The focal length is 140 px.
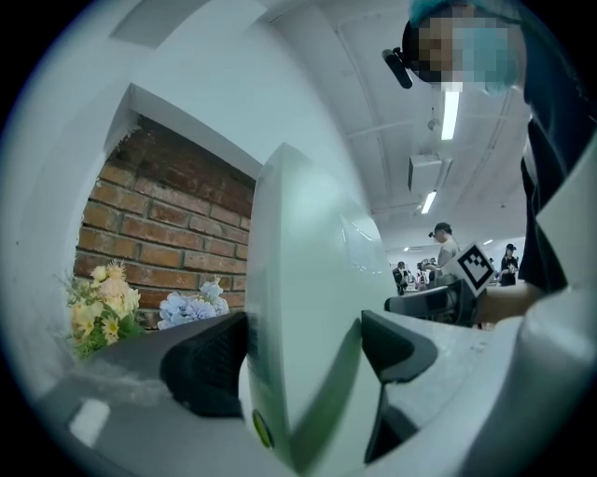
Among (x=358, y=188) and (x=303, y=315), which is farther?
(x=358, y=188)

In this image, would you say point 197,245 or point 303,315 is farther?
point 197,245

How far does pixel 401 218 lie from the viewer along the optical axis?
3667mm

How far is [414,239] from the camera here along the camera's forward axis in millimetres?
3408

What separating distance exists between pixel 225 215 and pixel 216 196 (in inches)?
2.94

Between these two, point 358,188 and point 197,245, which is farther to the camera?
point 358,188

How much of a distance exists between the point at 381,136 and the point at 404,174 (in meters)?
1.118

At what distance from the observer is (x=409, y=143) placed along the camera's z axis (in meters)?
1.729

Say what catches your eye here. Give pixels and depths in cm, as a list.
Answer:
- folder (312, 307): 7.3 cm

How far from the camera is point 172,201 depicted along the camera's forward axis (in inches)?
12.20

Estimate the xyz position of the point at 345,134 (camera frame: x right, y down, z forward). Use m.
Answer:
(0.650, -1.559, 1.735)

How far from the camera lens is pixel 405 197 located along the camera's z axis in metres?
2.959

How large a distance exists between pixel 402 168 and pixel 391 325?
329.9 cm

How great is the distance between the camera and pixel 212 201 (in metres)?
0.418

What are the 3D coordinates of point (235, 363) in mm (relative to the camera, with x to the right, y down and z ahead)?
(-40, 75, 64)

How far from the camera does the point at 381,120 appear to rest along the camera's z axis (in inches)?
56.03

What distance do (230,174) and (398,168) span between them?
10.141 feet

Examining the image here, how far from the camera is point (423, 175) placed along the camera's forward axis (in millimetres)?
1833
